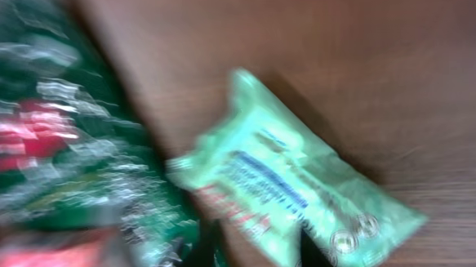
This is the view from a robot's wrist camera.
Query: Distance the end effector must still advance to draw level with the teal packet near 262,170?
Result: 4.2 cm more.
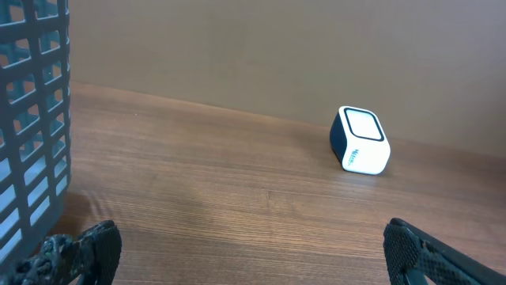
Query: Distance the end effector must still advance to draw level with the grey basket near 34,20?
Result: 11.0 cm more.
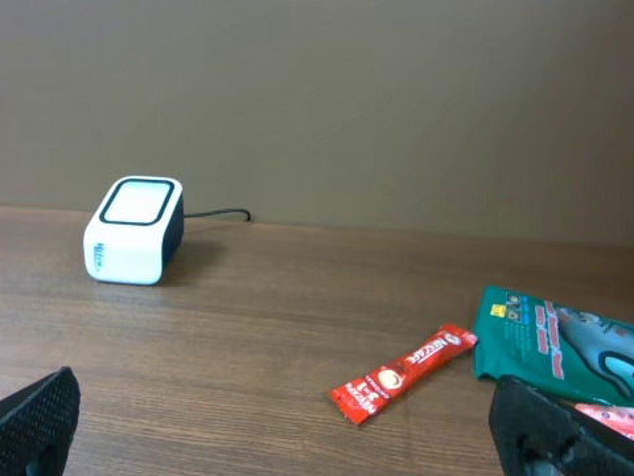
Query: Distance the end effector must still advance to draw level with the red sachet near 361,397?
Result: 17.8 cm more.
